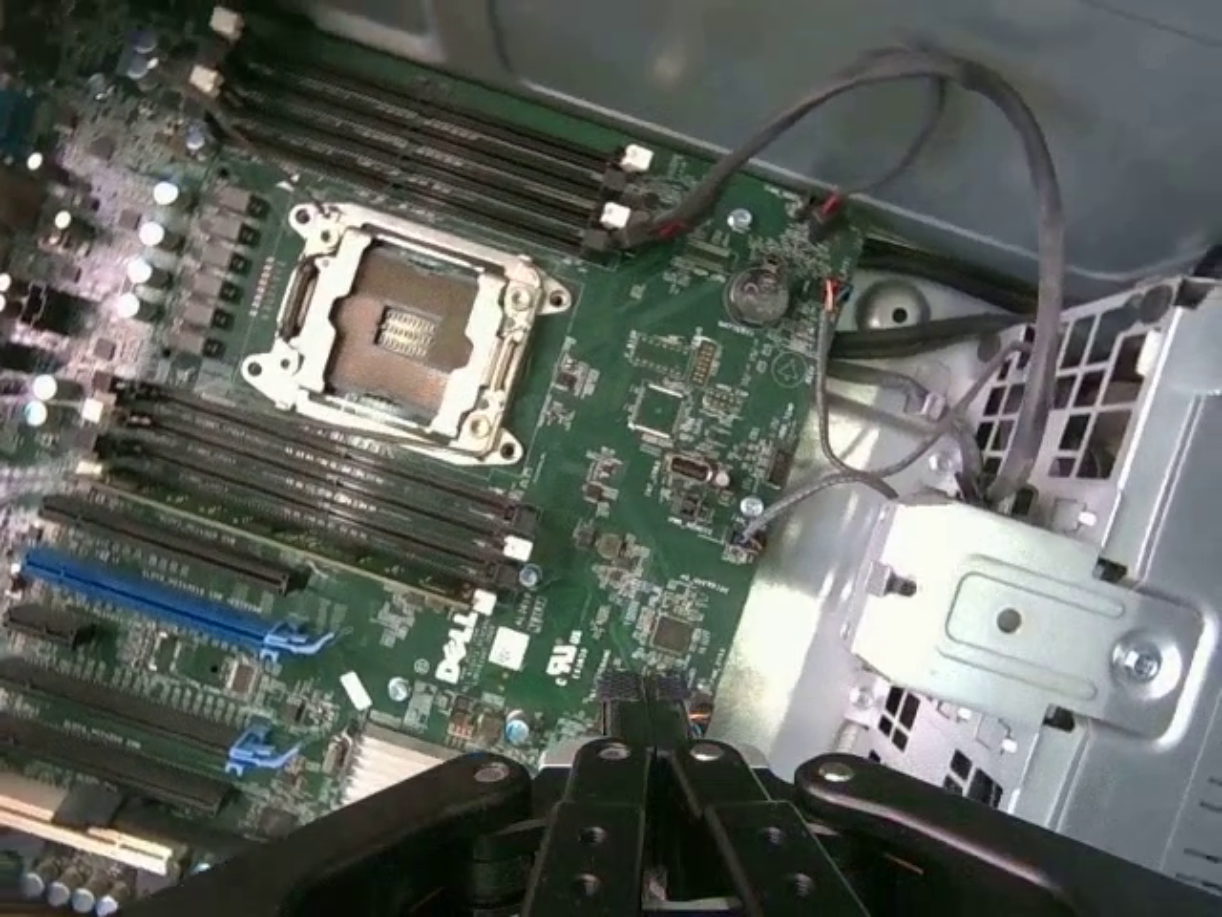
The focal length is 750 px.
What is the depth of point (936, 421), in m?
0.28
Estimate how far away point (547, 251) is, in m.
0.27
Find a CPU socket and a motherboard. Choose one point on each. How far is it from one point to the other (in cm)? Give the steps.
CPU socket: pixel (405, 316), depth ≈ 26.4 cm
Motherboard: pixel (384, 459), depth ≈ 26.3 cm
Gap in the image plane ≈ 5.1 cm
Depth gap = 26.4 − 26.3 = 0.1 cm
Straight-line distance = √(gap in the image plane² + depth gap²) = √(5.1² + 0.1²) = 5.1 cm
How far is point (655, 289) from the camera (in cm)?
26.6
